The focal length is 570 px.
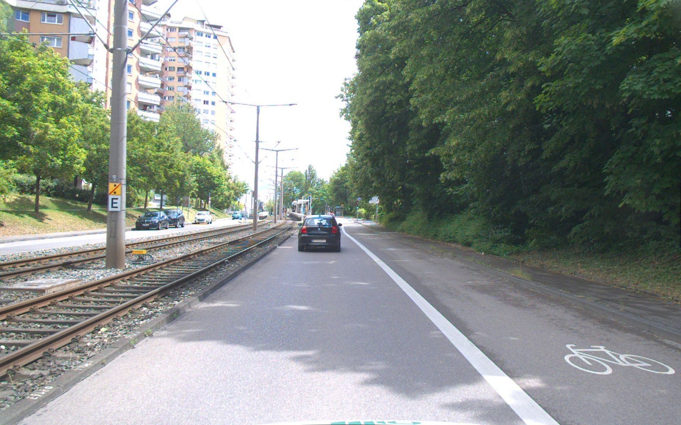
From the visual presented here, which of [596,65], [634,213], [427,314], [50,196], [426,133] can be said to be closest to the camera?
[427,314]

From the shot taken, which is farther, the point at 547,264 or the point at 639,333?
the point at 547,264

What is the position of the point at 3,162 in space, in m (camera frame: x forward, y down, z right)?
(29.54, -2.31, -17.70)

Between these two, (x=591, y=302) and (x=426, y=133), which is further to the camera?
(x=426, y=133)

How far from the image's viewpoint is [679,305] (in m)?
9.19

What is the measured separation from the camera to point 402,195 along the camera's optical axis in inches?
2209

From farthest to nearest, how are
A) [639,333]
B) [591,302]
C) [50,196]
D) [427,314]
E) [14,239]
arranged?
[50,196] → [14,239] → [591,302] → [427,314] → [639,333]

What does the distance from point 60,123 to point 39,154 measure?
3285 mm

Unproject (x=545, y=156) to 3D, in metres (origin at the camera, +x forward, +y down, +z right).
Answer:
(18.68, -1.63, 6.51)

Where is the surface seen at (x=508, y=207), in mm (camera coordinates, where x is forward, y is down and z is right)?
(20527, -69, 5833)

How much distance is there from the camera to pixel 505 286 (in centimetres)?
1234

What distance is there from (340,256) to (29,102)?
2101cm

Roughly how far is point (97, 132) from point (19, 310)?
1520 inches

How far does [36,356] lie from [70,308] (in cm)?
359

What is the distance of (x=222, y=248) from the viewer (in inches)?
966

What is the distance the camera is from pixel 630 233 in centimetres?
1440

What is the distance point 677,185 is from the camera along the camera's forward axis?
40.0 feet

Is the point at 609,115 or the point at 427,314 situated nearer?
the point at 427,314

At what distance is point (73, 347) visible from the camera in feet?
21.7

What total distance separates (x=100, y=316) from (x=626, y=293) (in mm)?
9070

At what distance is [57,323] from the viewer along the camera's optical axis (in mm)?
8165

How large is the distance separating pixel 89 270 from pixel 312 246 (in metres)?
9.20

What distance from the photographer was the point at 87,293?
1076cm
